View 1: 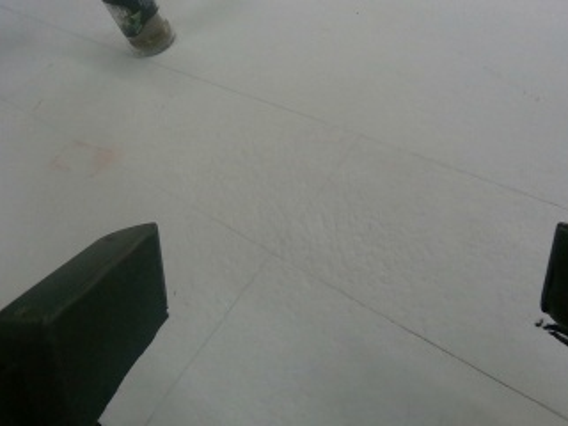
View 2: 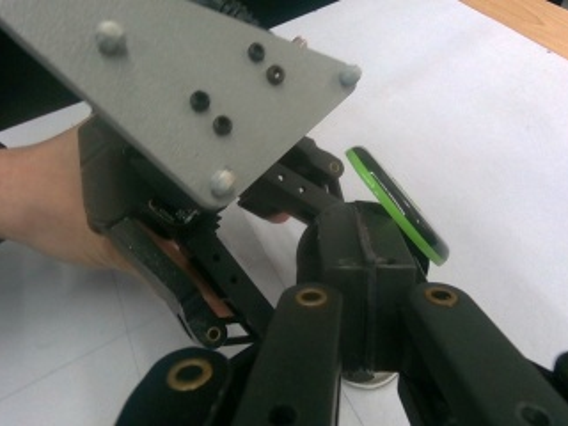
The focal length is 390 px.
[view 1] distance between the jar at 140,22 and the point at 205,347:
26.3 cm
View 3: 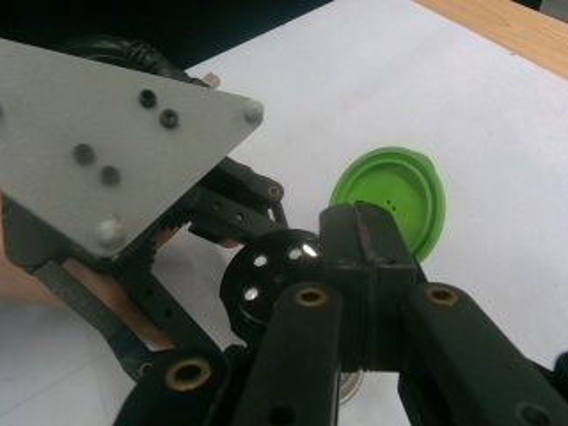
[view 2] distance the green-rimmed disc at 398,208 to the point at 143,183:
8.1 cm
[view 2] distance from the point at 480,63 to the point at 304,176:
24.5 cm
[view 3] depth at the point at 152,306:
13.9 cm
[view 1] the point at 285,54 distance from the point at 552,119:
19.1 cm
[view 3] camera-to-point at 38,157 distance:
8.6 cm
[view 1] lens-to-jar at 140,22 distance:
31.7 cm
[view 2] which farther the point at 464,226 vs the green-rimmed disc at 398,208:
The point at 464,226
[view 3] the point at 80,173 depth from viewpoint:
9.0 cm
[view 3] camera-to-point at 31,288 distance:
17.3 cm
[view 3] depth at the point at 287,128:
31.7 cm
